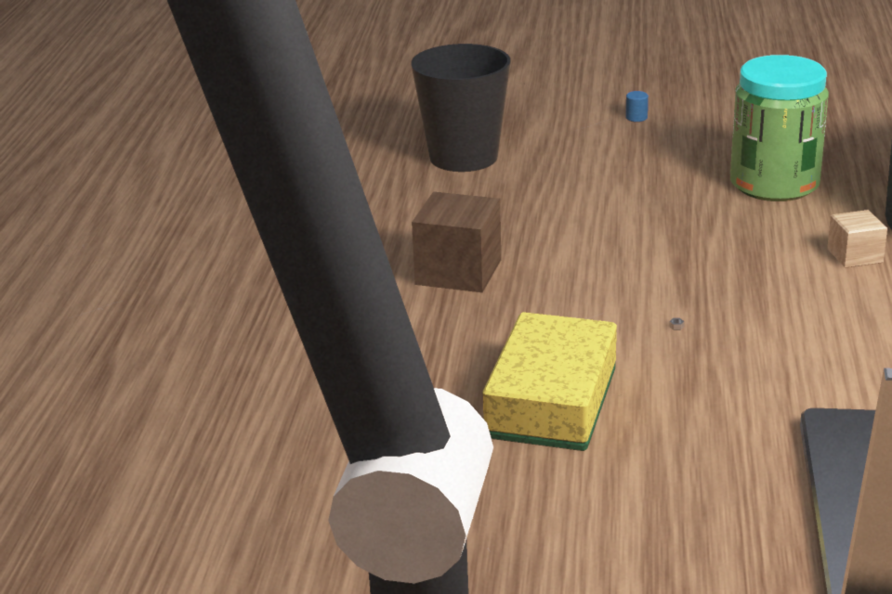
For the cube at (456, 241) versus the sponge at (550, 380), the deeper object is the cube.
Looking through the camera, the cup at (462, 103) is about 136.1 cm away.
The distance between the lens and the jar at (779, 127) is 128.9 cm.
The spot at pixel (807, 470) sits 97.9 cm from the camera.
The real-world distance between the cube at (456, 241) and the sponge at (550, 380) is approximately 20.5 cm.
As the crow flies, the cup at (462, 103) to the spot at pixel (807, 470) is 52.3 cm.
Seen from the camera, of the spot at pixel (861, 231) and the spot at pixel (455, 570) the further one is the spot at pixel (861, 231).
